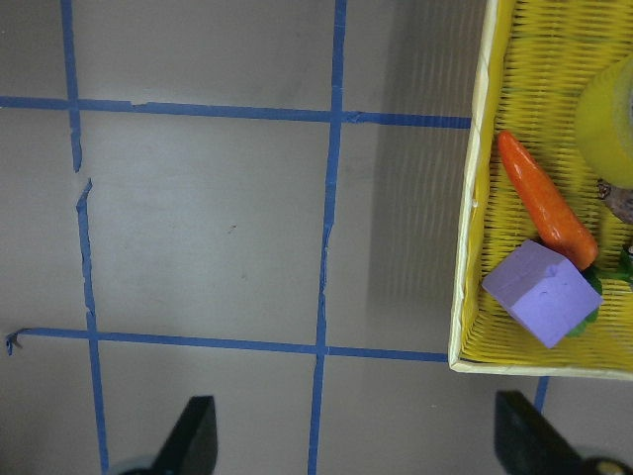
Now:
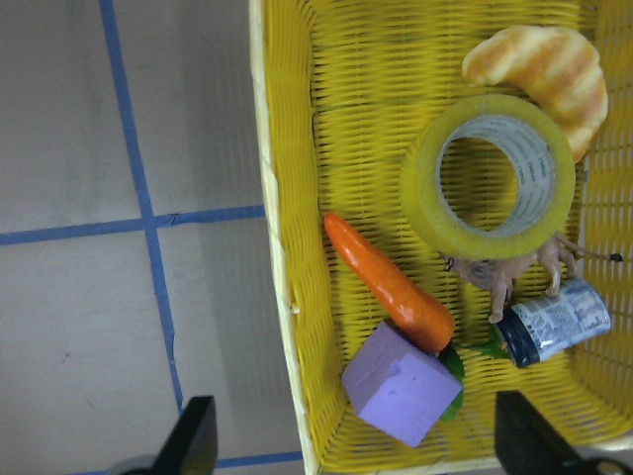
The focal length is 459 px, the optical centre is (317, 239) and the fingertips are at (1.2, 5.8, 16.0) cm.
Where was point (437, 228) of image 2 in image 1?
[622, 146]
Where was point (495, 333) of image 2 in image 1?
[626, 267]
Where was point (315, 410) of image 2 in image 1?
[467, 300]
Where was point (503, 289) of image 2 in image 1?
out of view
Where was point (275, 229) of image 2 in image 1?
[479, 124]
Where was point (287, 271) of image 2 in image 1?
[477, 164]
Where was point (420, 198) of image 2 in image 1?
[612, 118]
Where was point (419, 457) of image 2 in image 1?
[548, 360]
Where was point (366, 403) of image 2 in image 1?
[518, 298]
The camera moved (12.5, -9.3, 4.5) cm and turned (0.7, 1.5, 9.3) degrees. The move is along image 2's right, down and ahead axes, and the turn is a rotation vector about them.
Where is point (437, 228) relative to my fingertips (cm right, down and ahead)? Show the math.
In image 1: (622, 146)
Lens distortion: small
Corrected for the turn = (622, 146) rotated by (-0.7, -1.5, -9.3) degrees = (586, 107)
Disparity in x = 586 - 437 = 149 px
Pixels from centre = 586 - 317 = 269 px
Depth = (focal length * move right - pixels from centre * move ahead) / disparity = (459 * 12.5 - 269 * 4.5) / 149 = (5737.5 - 1210.5) / 149 = 4527 / 149 = 30.4 cm
Right of the camera = (x - centre x) * depth / focal length = (437 - 317) * 30.4 / 459 = 7.9 cm
Down from the camera = (y - centre y) * depth / focal length = (228 - 239) * 30.4 / 459 = -0.7 cm
Offset = (right, down, depth) - fingertips = (7.9, -0.7, 30.4) - (1.2, 5.8, 16.0) = (6.7, -6.5, 14.4) cm
Between the fingers? no
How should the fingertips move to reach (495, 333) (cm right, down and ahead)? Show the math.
In image 1: (626, 267)
Lens distortion: small
Corrected for the turn = (626, 267) rotated by (-0.7, -1.5, -9.3) degrees = (610, 224)
Disparity in x = 610 - 495 = 115 px
Pixels from centre = 610 - 317 = 293 px
Depth = (focal length * move right - pixels from centre * move ahead) / disparity = (459 * 12.5 - 293 * 4.5) / 115 = (5737.5 - 1318.5) / 115 = 4419 / 115 = 38.4 cm
Right of the camera = (x - centre x) * depth / focal length = (495 - 317) * 38.4 / 459 = 14.9 cm
Down from the camera = (y - centre y) * depth / focal length = (333 - 239) * 38.4 / 459 = 7.9 cm
Offset = (right, down, depth) - fingertips = (14.9, 7.9, 38.4) - (1.2, 5.8, 16.0) = (13.7, 2.1, 22.4) cm
Between the fingers? no
